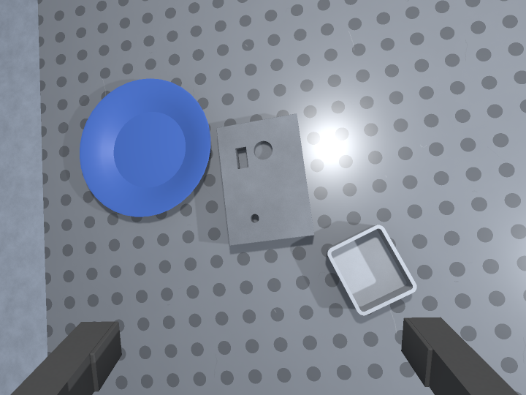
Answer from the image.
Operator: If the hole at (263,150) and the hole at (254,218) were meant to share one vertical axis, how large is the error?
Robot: approximately 84 mm
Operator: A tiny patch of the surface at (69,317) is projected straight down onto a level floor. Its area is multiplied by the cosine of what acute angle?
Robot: approximately 0°
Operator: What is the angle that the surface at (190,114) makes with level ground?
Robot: approximately 23°
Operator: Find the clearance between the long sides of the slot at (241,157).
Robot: approximately 14 mm
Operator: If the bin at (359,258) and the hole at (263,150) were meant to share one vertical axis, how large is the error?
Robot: approximately 187 mm
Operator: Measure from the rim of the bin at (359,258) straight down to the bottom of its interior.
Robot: approximately 25 mm
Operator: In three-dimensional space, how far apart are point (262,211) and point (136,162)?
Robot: approximately 196 mm
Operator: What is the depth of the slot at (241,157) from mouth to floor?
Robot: approximately 15 mm
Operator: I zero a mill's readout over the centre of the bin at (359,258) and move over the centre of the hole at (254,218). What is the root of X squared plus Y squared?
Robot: approximately 145 mm
